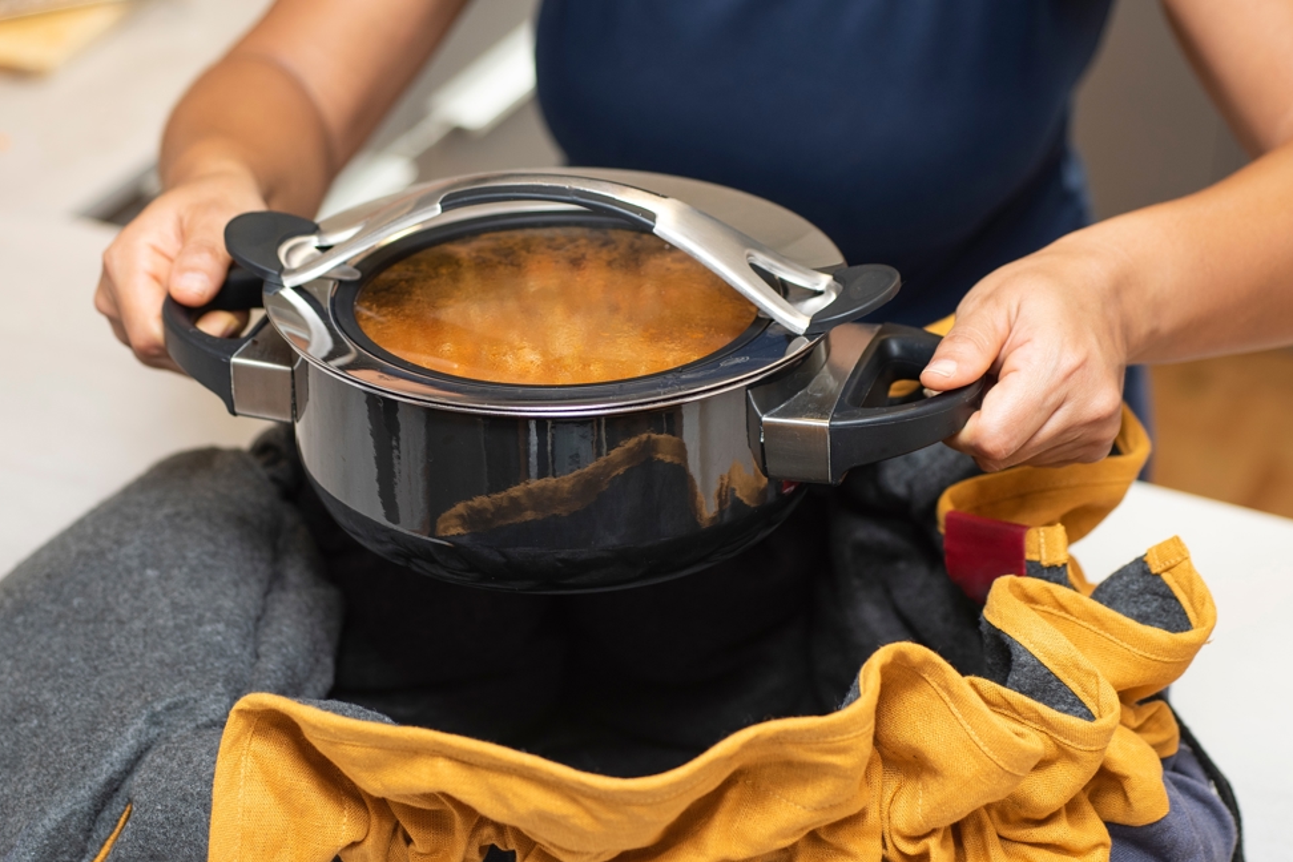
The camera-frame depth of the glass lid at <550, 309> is 88.8 cm.
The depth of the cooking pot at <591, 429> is 78.0 cm.
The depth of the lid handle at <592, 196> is 82.0 cm.
